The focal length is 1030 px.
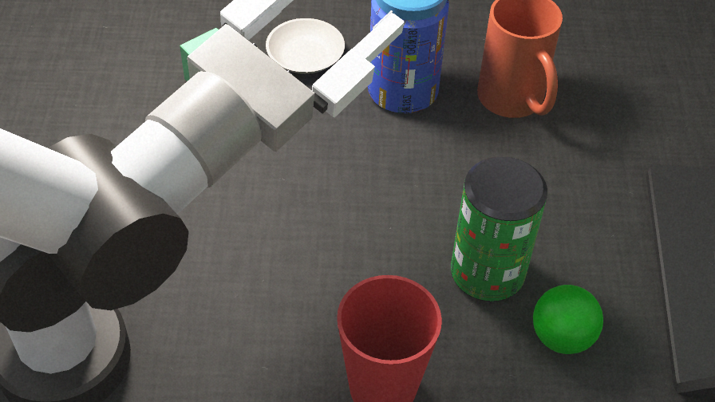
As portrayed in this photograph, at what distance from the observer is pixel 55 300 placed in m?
0.710

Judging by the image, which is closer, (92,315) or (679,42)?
(92,315)

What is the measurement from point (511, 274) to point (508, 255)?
0.099ft

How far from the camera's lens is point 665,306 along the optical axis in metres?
0.881

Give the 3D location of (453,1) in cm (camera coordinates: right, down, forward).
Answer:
(10.6, -22.0, 113.8)

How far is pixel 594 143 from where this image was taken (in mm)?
1010

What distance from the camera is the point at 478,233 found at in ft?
2.696

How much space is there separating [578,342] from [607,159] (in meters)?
0.241

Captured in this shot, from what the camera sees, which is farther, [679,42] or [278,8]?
[679,42]

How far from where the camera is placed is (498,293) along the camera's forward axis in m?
0.876

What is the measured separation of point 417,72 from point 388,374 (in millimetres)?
344

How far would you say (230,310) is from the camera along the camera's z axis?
2.880 feet

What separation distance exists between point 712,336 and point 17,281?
555 mm

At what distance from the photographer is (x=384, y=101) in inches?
40.06

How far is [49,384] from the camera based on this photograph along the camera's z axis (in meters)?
0.790

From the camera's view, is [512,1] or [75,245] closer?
[75,245]

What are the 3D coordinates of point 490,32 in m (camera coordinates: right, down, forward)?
(0.126, -0.160, 0.974)
